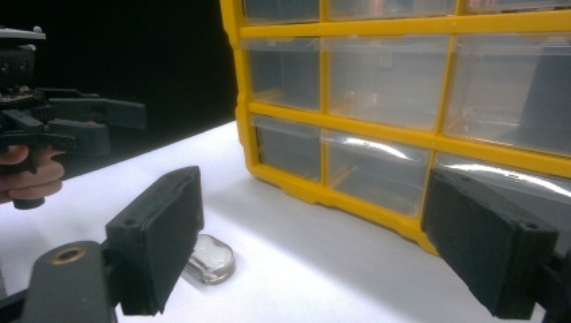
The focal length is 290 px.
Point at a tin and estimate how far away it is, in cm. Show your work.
Location: (209, 261)
Edges: (203, 283), (221, 240)
Size in pixels = sqrt((221 - 203)^2 + (283 - 240)^2) = 47 px
Physical size: about 4.5 cm
Depth = focal length * physical size / size in pixels = 290 * 4.5 / 47 = 27.8 cm
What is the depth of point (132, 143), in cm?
55.9
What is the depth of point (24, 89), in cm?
27.1
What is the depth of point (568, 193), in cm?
20.2
